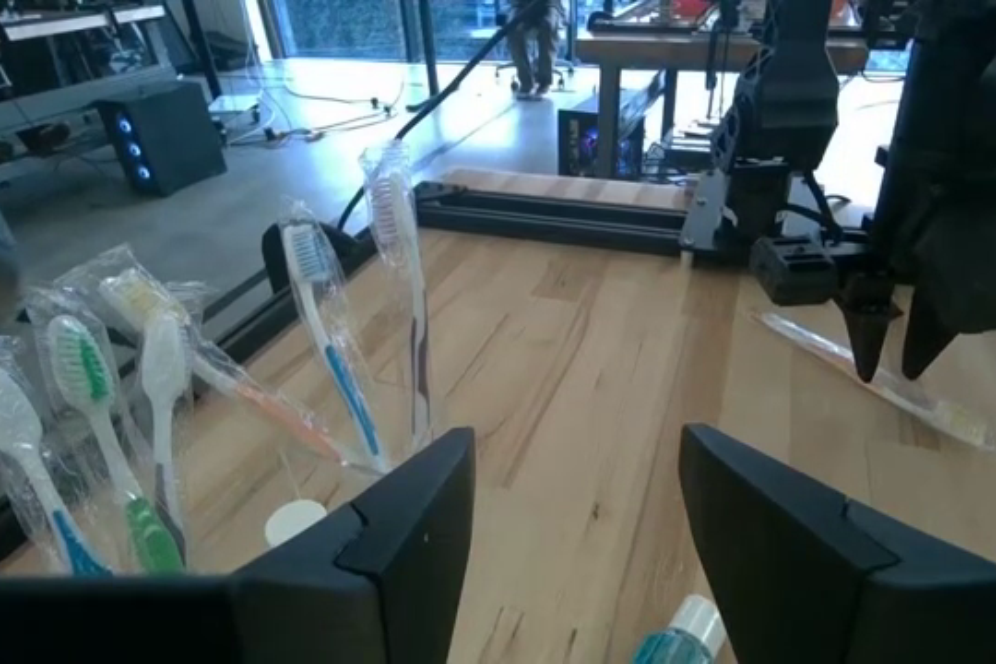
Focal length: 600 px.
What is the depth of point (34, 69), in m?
2.910
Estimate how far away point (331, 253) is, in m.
0.311
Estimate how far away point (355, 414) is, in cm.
30.2
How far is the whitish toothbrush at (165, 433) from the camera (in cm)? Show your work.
True span ~ 7.7 cm
Edges: (165, 310), (165, 524)
Apparent span = 524 - 310 = 214 px
Depth = focal length * true span / apparent span = 600 * 7.7 / 214 = 21.6 cm
